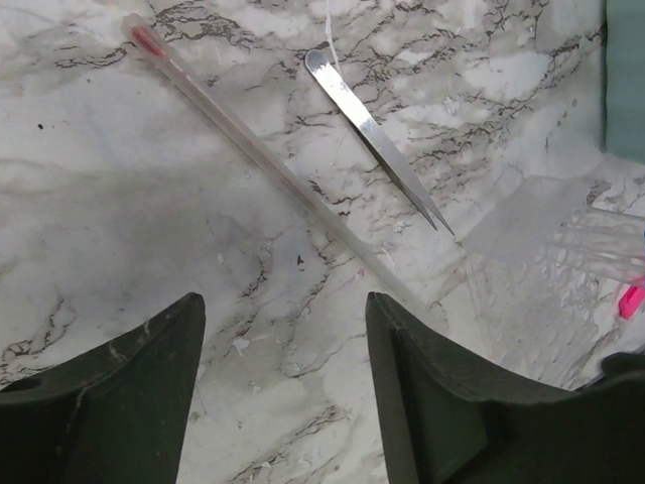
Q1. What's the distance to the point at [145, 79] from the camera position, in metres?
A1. 0.145 m or so.

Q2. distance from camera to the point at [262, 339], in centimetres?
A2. Looks like 20.2 cm.

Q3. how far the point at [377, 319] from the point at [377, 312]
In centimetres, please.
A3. Best guess: 0.2 cm.

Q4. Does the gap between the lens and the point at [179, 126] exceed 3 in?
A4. Yep.

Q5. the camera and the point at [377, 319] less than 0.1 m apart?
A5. Nope.

